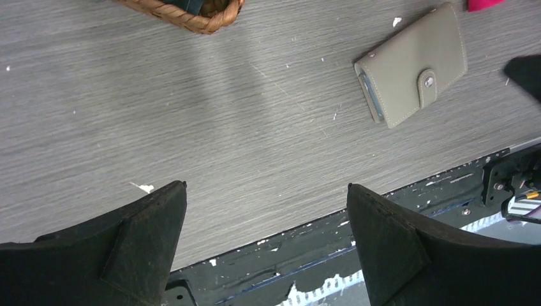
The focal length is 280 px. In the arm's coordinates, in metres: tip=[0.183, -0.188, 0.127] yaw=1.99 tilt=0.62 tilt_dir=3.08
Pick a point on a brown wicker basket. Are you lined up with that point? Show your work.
Brown wicker basket: at (170, 15)
Where the gripper would land, going straight down: (228, 136)
Gap right in the image ≈ -0.040 m
Gap up in the image ≈ 0.087 m
Image right, in the arm's axes = (cos(yaw), sin(yaw)) = (cos(1.99), sin(1.99)) = (-0.407, 0.913)
Image up, in the arm's axes = (-sin(yaw), cos(yaw)) = (-0.913, -0.407)
Move = gap right * image right + gap up * image up = -0.040 * (-0.407, 0.913) + 0.087 * (-0.913, -0.407) = (-0.063, -0.072) m
Goal = tip + move = (0.183, -0.188) + (-0.063, -0.072) = (0.120, -0.260) m
Length of the move = sqrt((-0.063)^2 + (-0.072)^2) = 0.096 m
Lined up (within 0.02 m)? 0.096 >= 0.02, so no
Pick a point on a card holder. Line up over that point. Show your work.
Card holder: at (416, 65)
Where the gripper would land, going straight down: (228, 136)
Gap right in the image ≈ 0.181 m
Gap up in the image ≈ 0.062 m
Image right, in the arm's axes = (cos(yaw), sin(yaw)) = (cos(1.99), sin(1.99)) = (-0.407, 0.913)
Image up, in the arm's axes = (-sin(yaw), cos(yaw)) = (-0.913, -0.407)
Move = gap right * image right + gap up * image up = 0.181 * (-0.407, 0.913) + 0.062 * (-0.913, -0.407) = (-0.130, 0.140) m
Goal = tip + move = (0.183, -0.188) + (-0.130, 0.140) = (0.053, -0.048) m
Length of the move = sqrt((-0.130)^2 + 0.140^2) = 0.191 m
Lined up before moving (within 0.02 m)? 0.191 >= 0.02, so no
